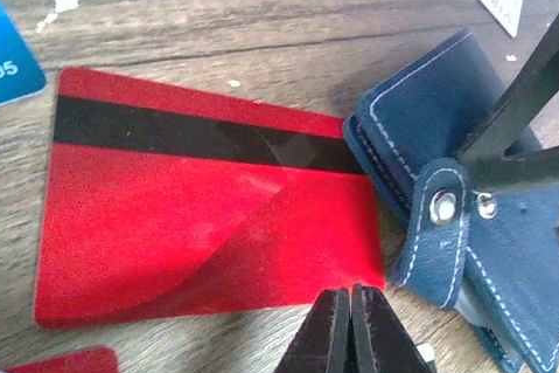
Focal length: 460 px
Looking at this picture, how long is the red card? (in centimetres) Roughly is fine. 8
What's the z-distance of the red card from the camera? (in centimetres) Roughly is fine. 11
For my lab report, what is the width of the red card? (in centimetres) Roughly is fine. 5
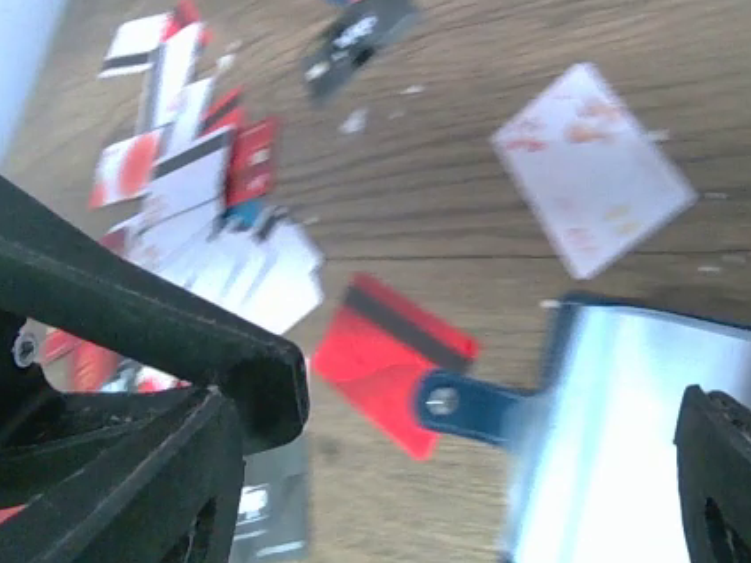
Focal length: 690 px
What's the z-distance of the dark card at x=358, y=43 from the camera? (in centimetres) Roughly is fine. 41
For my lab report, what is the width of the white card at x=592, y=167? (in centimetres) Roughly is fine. 6
